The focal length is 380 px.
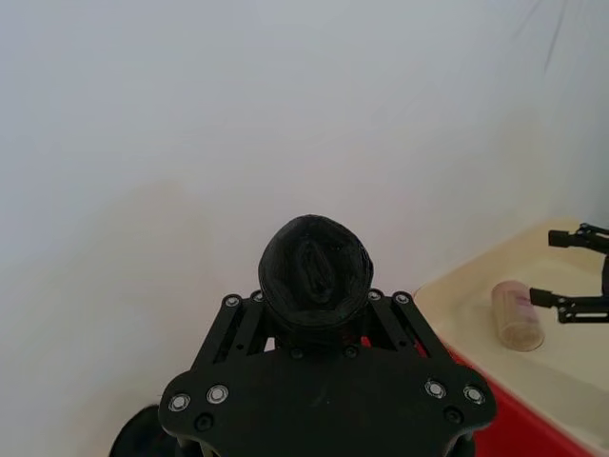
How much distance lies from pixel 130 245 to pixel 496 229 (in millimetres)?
475

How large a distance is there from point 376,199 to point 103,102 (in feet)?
0.799

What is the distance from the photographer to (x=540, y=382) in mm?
430

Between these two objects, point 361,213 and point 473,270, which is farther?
point 473,270

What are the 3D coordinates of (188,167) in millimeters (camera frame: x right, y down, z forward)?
(-79, -44, 259)

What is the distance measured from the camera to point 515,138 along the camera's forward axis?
47.9cm

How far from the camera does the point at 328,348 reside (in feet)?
0.407

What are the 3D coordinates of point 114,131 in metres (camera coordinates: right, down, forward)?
(-0.117, -0.061, 0.230)

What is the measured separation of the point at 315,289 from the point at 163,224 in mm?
161

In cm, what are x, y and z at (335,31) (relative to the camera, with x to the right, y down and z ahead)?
(2.5, -15.5, 29.0)

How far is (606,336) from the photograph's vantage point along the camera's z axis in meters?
0.482

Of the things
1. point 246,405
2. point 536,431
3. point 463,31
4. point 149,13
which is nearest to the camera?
point 246,405

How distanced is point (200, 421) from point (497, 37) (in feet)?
1.533

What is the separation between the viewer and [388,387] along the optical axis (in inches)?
4.27

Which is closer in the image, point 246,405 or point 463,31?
point 246,405

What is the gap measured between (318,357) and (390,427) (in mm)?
32

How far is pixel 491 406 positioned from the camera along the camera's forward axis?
104mm

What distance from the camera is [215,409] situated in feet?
0.336

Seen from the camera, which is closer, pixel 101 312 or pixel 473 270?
pixel 101 312

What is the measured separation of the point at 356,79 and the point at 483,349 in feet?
1.231

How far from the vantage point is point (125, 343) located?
266 mm

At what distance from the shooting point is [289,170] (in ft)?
0.998

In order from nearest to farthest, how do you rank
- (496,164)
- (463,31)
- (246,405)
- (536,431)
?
(246,405) < (536,431) < (463,31) < (496,164)
